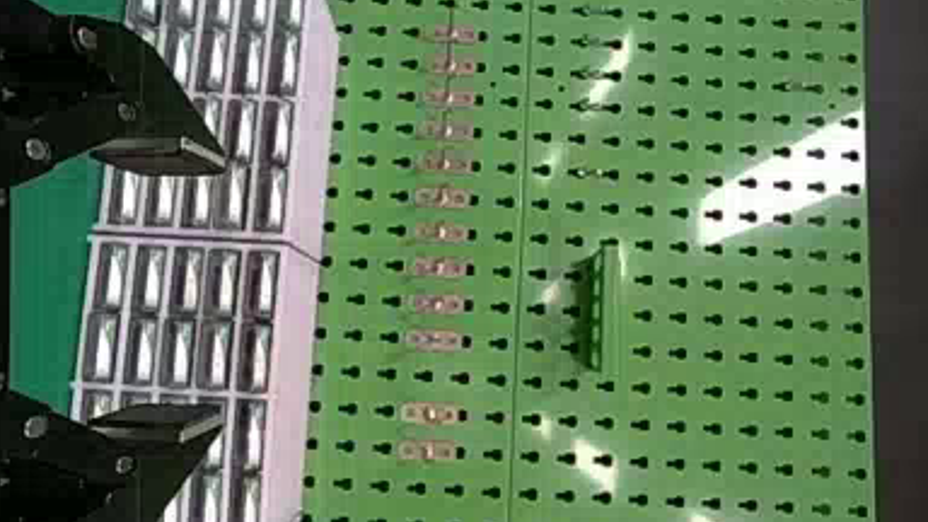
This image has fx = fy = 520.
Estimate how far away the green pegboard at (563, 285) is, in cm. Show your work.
Actual size: about 76.9 cm
Endpoints: (322, 285), (866, 285)
Size in the image = 866 - 322 = 544 px
Depth = focal length * actual size / size in the image = 520 * 76.9 / 544 = 73.5 cm
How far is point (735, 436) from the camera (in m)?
0.712
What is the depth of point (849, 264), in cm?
73.6
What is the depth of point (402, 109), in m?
0.758
